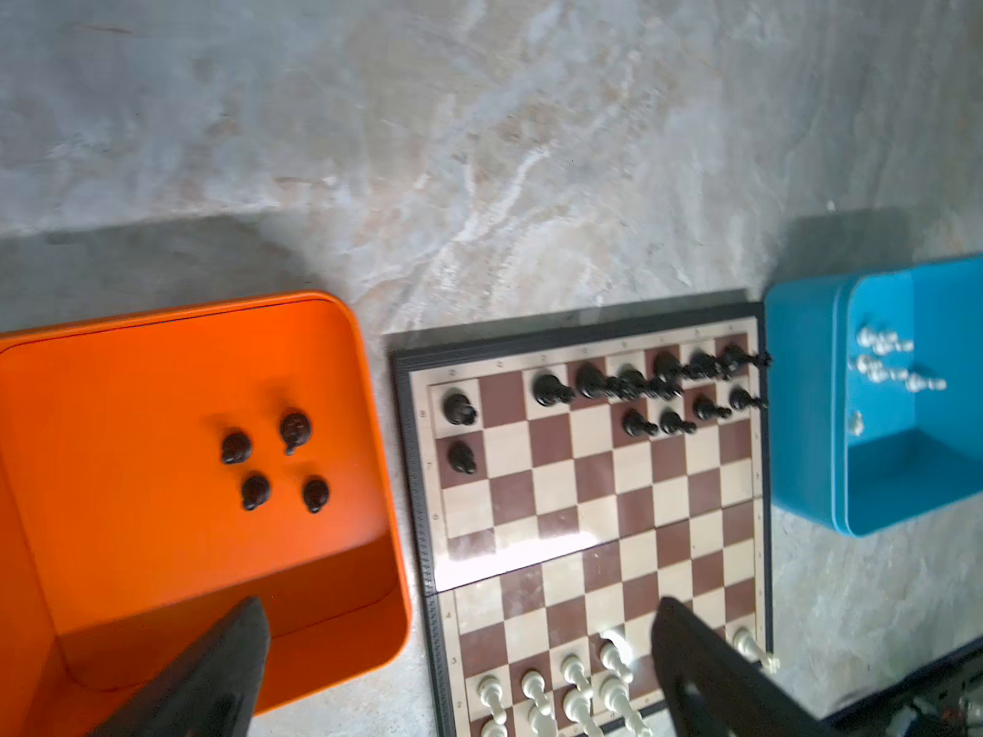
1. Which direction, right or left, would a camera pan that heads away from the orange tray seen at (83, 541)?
right
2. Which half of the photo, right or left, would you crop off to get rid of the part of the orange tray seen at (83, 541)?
left
